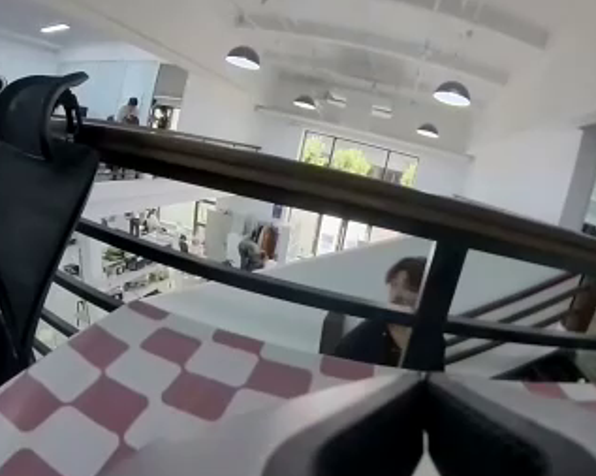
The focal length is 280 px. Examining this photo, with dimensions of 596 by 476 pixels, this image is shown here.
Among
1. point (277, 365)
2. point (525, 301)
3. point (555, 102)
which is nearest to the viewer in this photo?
point (277, 365)

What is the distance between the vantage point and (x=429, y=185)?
483.0cm

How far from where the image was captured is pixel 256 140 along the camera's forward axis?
231.32 inches

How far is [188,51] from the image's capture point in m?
4.665

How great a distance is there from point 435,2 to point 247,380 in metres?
4.255

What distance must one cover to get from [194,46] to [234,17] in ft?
2.692

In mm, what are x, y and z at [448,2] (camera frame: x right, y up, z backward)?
(1614, 3069, -2634)

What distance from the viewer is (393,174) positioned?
5.063 metres

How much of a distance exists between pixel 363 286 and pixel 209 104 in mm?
5146

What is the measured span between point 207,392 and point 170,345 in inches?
4.44

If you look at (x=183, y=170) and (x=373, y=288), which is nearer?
(x=183, y=170)

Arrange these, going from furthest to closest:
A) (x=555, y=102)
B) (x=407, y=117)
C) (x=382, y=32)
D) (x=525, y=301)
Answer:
(x=407, y=117) > (x=382, y=32) > (x=555, y=102) > (x=525, y=301)

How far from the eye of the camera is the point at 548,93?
229.8 cm

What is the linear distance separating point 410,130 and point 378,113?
71.4 cm

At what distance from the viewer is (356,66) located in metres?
4.885

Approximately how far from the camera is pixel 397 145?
496.6 centimetres

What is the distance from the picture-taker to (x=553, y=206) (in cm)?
231.6

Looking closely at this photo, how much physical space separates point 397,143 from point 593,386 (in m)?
5.259

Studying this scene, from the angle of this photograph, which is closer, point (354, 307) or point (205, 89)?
point (354, 307)

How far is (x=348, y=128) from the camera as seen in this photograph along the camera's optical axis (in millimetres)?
5263

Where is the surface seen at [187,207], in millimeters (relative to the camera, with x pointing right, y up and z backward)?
(-2361, 615, -6338)

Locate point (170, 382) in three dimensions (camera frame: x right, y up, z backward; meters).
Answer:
(-0.173, -0.179, -0.361)

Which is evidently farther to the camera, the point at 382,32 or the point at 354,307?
the point at 382,32
